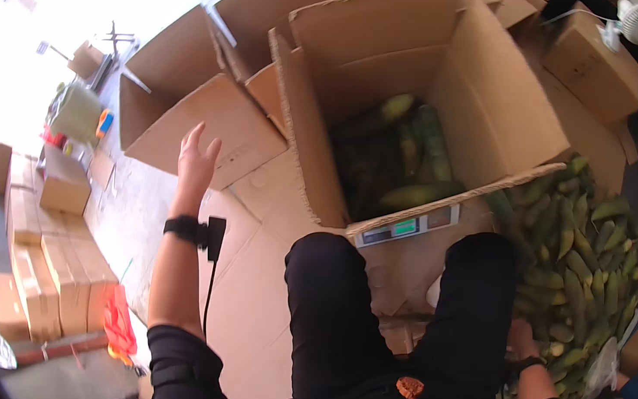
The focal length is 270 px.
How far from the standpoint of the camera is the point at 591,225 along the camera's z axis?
23.91 inches

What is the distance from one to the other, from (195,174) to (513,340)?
0.69m

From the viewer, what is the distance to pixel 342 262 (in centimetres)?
44.0

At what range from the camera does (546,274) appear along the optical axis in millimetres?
637

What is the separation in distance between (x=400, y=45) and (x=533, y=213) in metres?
0.74

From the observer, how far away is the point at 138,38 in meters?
1.39

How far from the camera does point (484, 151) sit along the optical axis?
48.0 cm

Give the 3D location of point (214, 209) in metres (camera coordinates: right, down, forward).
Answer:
(-0.400, 0.039, 0.969)

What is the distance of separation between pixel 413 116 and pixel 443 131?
9.4 cm

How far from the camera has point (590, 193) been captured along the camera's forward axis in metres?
0.66

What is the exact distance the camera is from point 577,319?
1.753 feet

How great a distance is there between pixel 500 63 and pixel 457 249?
333 mm

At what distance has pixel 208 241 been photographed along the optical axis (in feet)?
1.25

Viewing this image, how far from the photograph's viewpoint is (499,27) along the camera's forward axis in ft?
0.93

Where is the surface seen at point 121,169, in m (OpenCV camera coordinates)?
(-1.125, -0.147, 1.199)

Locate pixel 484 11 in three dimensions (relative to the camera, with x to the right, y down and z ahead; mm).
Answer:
(264, -315, 297)

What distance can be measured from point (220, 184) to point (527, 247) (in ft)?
3.74

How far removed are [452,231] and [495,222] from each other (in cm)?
17.0
